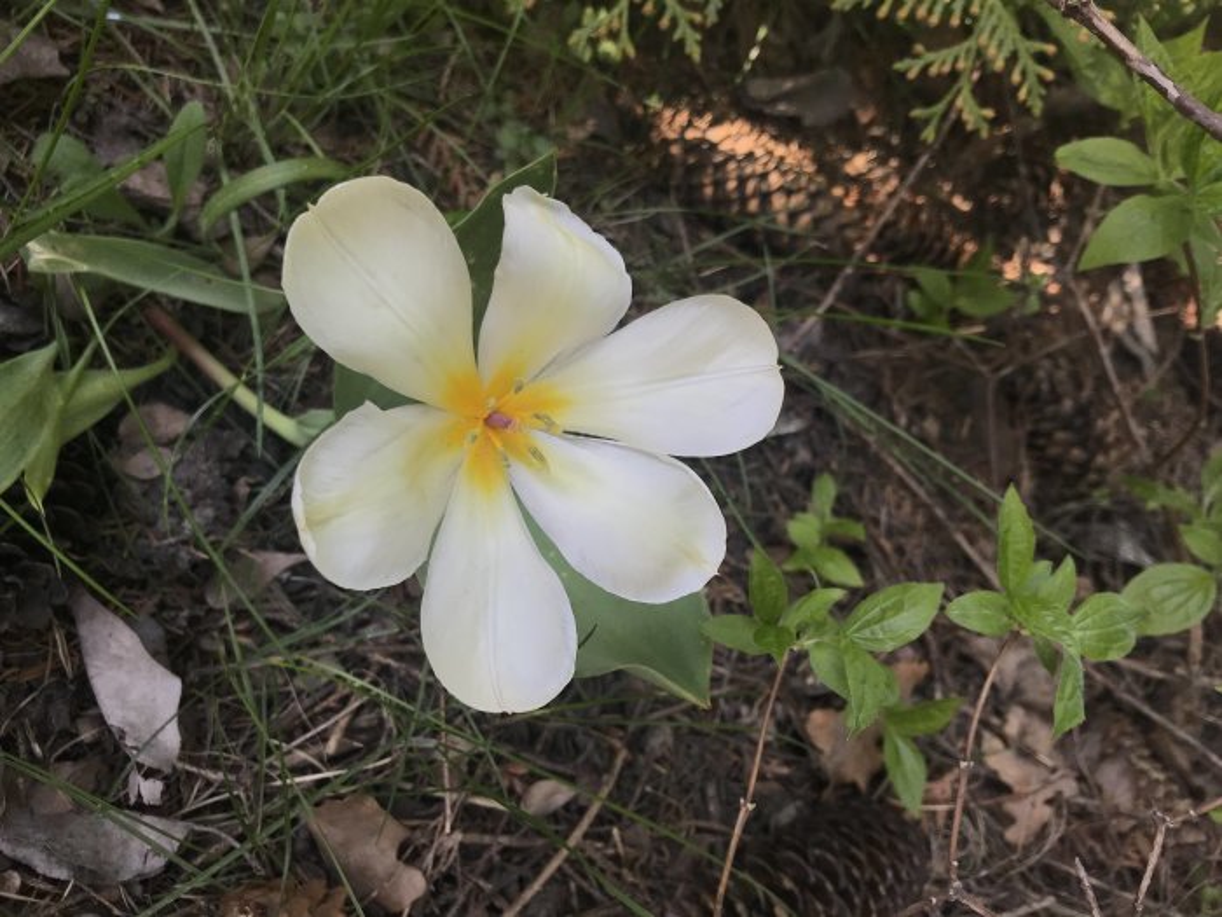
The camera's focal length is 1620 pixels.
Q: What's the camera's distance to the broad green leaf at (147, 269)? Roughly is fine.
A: It's 38 cm away.
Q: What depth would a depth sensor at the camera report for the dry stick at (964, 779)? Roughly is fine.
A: Roughly 39 cm.
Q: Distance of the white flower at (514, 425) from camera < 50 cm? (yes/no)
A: yes
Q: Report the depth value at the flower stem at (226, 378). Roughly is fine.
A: Roughly 40 cm from the viewpoint.
